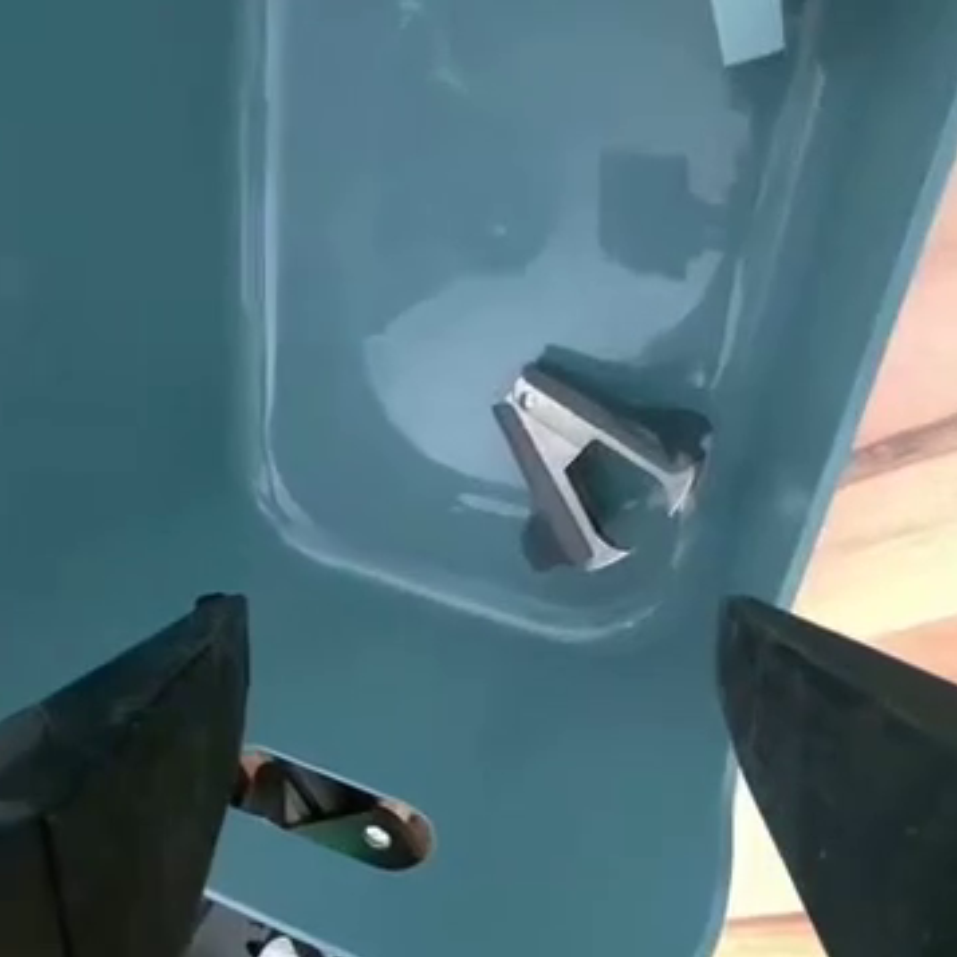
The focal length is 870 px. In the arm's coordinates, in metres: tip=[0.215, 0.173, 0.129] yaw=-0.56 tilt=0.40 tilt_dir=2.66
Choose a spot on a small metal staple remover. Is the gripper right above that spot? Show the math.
Small metal staple remover: pixel (553, 432)
Spot straight below the gripper: (661, 381)
Error right in the image ≈ -0.026 m
Error up in the image ≈ -0.015 m
Image right, in the arm's axes = (cos(yaw), sin(yaw)) = (cos(-0.56), sin(-0.56)) = (0.847, -0.531)
Image up, in the arm's axes = (-sin(yaw), cos(yaw)) = (0.531, 0.847)
Move = error right × image right + error up × image up = -0.026 × (0.847, -0.531) + (-0.015) × (0.531, 0.847) = (-0.030, 0.001) m
Goal = tip + move = (0.215, 0.173) + (-0.030, 0.001) = (0.185, 0.174) m
Distance to move = √((-0.030)² + 0.001²) = 0.030 m
Lined up (within 0.02 m)? 0.030 ≥ 0.02, so no
